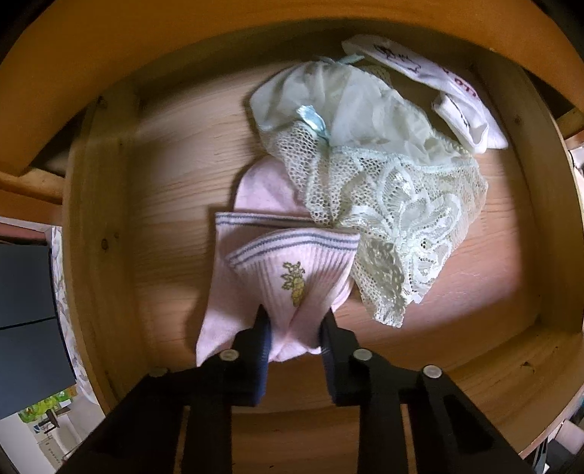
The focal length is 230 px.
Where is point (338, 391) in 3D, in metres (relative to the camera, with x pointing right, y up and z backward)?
(0.016, -0.051, -0.064)

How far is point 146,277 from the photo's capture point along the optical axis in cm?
15.8

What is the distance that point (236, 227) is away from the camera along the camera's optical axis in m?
0.143

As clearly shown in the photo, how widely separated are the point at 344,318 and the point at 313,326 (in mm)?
56

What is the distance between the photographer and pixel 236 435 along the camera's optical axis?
13.7 centimetres

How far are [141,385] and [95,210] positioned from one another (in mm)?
140

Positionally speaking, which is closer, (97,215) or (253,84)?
(97,215)

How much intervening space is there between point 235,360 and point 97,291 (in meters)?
0.127

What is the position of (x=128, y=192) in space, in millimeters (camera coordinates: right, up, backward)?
(-140, 41, -162)

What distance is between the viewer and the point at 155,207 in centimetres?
15.7

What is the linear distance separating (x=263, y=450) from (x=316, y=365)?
0.084 metres

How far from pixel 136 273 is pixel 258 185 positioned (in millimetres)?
124

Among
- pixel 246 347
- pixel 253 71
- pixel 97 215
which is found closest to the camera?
pixel 246 347

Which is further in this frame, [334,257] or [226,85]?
[226,85]

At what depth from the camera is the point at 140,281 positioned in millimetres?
159

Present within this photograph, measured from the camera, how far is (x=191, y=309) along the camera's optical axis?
0.157 m

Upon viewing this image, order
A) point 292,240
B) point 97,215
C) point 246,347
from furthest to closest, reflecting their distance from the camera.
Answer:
point 97,215, point 292,240, point 246,347

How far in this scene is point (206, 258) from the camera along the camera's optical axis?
156 millimetres

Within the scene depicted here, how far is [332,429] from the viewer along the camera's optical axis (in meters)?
0.133

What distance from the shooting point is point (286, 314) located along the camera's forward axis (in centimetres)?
10.9

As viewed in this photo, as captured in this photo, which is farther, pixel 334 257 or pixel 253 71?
pixel 253 71

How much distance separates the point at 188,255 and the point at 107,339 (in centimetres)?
9.2

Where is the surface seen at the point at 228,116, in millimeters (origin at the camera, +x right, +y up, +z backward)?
(-48, 92, -155)
